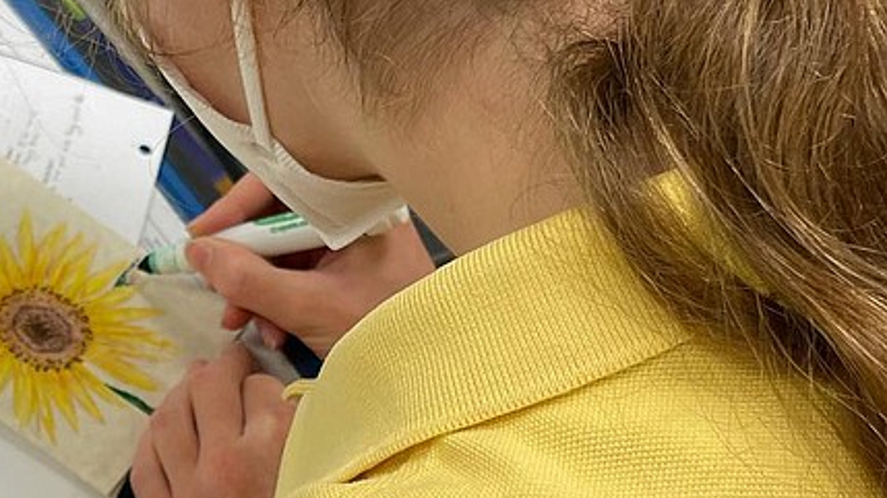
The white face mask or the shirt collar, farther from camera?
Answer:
The white face mask
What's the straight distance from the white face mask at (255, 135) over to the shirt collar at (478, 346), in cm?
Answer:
About 14.5 cm
